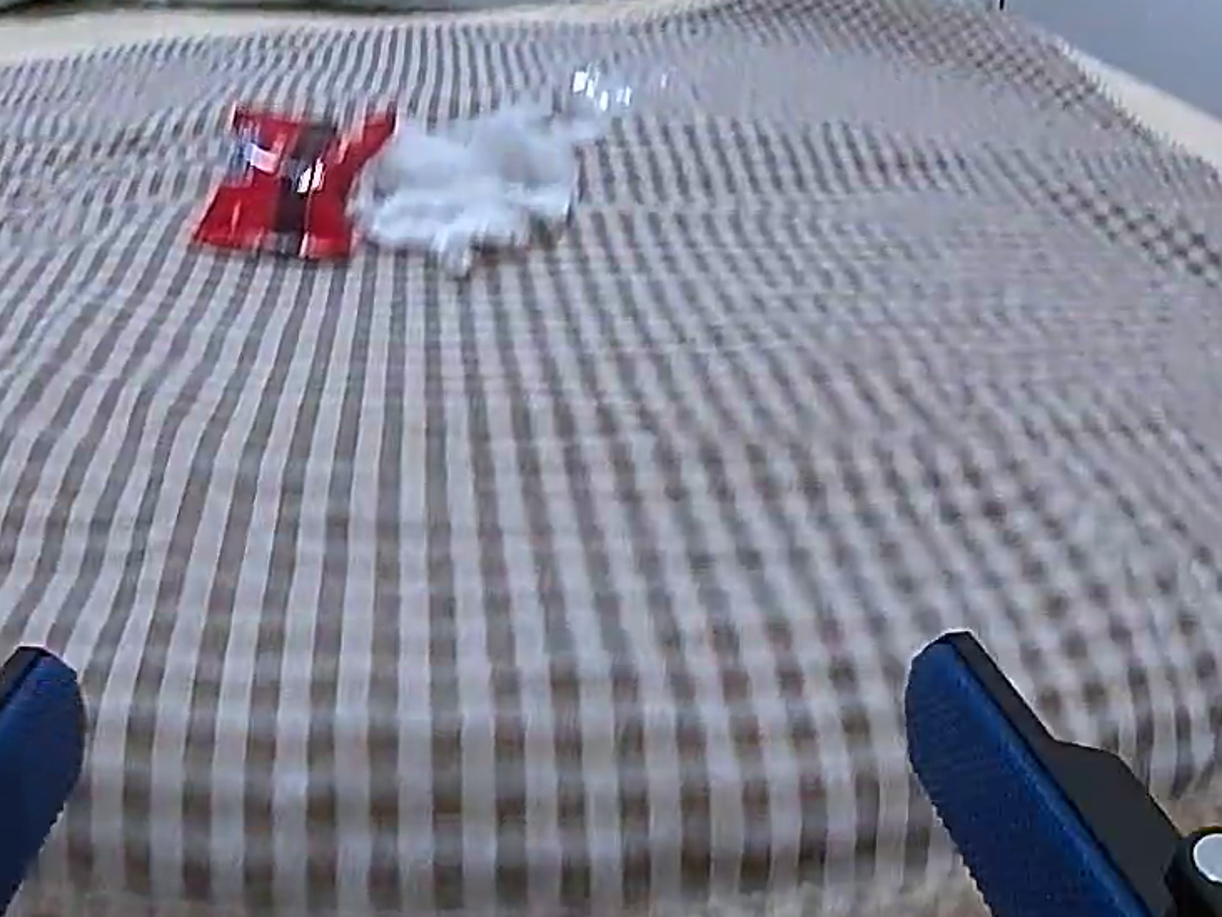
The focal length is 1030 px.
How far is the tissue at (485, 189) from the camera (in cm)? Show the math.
Real size ≈ 11.1 cm
Endpoints: (352, 211), (579, 174)
Apparent size = √((579 − 352)² + (211 − 174)²) = 230 px
Depth = focal length × real size / apparent size = 1030 × 11.1 / 230 = 49.7 cm
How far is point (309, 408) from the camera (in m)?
0.314
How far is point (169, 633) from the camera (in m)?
0.220
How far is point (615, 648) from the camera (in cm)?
22.4
